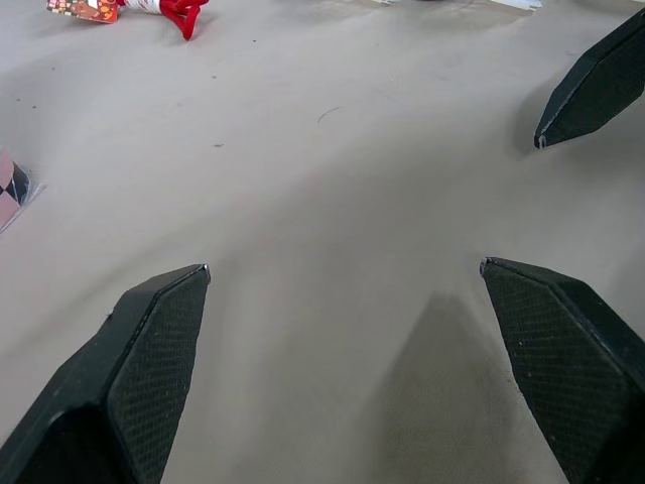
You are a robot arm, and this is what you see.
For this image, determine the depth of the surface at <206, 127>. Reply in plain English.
The surface at <206, 127> sits 18.4 centimetres from the camera.
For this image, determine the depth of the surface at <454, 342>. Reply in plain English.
The surface at <454, 342> sits 9.8 centimetres from the camera.
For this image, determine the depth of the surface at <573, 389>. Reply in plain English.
The surface at <573, 389> sits 6.8 centimetres from the camera.
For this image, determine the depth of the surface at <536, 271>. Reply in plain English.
The surface at <536, 271> sits 8.6 centimetres from the camera.
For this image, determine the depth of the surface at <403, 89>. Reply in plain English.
The surface at <403, 89> sits 18.0 centimetres from the camera.
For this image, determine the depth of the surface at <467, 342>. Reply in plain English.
The surface at <467, 342> sits 9.7 centimetres from the camera.
